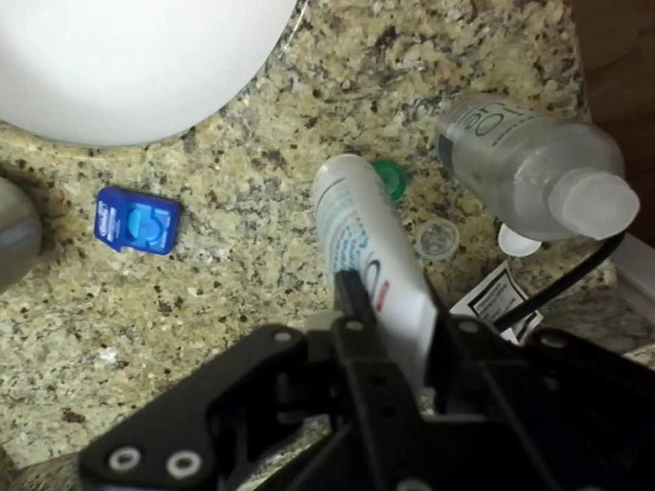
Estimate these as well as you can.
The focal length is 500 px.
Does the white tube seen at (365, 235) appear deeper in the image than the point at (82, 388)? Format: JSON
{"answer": false}
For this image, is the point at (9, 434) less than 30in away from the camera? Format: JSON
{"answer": true}
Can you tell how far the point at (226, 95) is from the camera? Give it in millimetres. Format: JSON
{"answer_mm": 348}
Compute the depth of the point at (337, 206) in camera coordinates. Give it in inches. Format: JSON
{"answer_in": 7.5}
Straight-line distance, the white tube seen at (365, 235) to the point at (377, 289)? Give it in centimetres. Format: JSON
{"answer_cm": 2.5}
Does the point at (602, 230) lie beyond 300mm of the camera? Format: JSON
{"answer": false}
